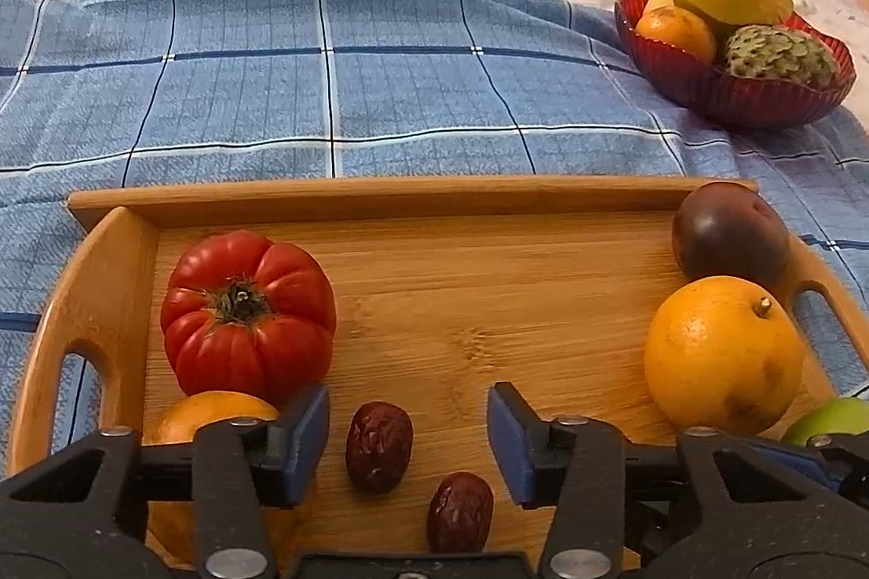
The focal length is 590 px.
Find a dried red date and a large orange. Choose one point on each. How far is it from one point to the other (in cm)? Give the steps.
Dried red date: pixel (380, 447), depth ≈ 17.9 cm
Large orange: pixel (723, 355), depth ≈ 18.4 cm
Difference in the image plane ≈ 12.2 cm
Depth difference = 18.4 - 17.9 = 0.5 cm
Straight-line distance = sqrt(difference in the image plane^2 + depth difference^2) = sqrt(12.2^2 + 0.5^2) = 12.2 cm
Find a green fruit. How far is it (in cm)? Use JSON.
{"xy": [835, 418], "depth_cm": 17.1}
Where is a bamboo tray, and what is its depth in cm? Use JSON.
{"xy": [494, 300], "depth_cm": 24.8}
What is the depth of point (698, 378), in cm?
18.8
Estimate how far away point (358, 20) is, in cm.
40.3
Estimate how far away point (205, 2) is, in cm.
38.3
